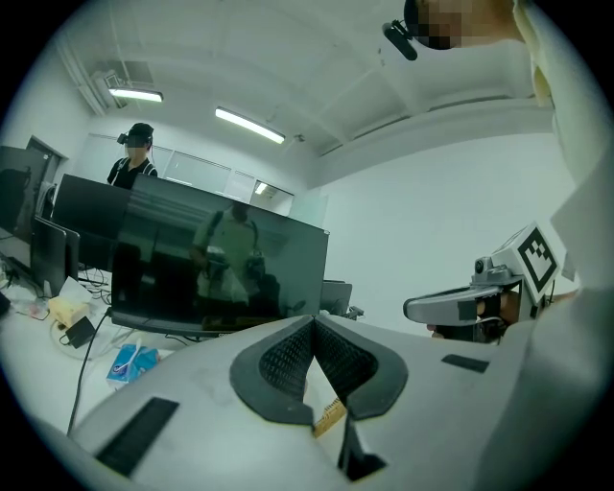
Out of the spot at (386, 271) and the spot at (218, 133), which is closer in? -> spot at (386, 271)
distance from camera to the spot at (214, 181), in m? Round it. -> 2.2
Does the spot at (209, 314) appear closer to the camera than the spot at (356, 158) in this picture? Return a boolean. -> True
